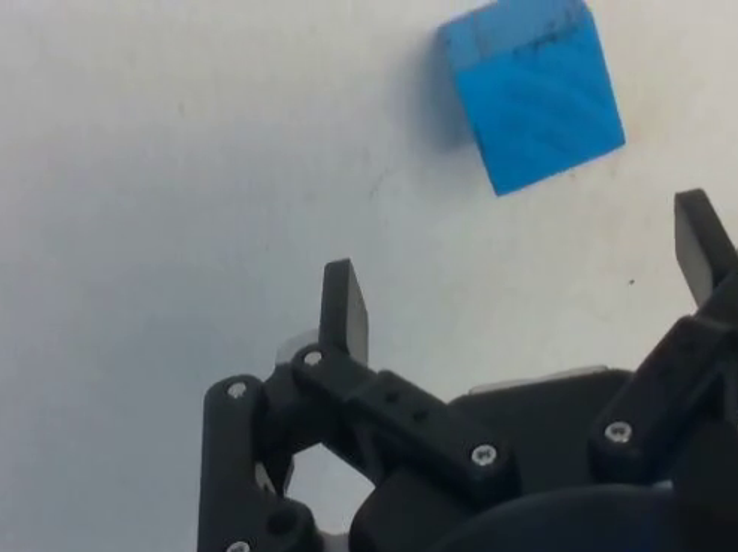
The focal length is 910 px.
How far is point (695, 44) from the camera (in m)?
0.351
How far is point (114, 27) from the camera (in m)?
0.337
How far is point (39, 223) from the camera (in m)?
0.383
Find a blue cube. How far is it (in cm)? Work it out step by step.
Position in the image: (526, 58)
Endpoints: (466, 110), (603, 60)
Span in the image = √((603 - 466)² + (110 - 60)²) = 146 px
True span ≈ 4.7 cm
Distance = focal length · true span / span in the image = 910 · 4.7 / 146 = 29.3 cm
